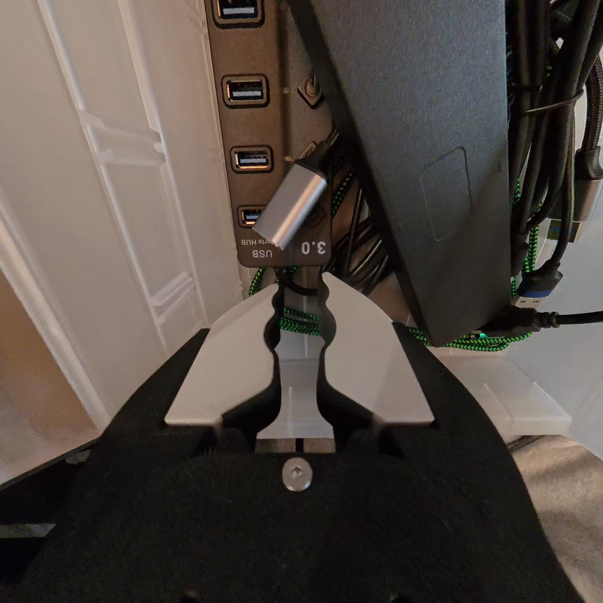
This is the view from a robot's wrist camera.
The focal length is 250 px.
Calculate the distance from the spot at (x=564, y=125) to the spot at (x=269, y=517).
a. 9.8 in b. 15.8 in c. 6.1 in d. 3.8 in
c.
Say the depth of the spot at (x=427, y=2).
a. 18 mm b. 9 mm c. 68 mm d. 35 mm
c.
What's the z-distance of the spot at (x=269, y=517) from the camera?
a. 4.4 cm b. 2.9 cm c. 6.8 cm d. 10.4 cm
a.
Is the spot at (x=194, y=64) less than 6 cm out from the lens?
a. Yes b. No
b.
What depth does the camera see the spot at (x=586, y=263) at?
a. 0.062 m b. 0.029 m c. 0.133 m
c.
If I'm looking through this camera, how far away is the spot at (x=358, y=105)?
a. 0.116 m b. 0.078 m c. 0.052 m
b.
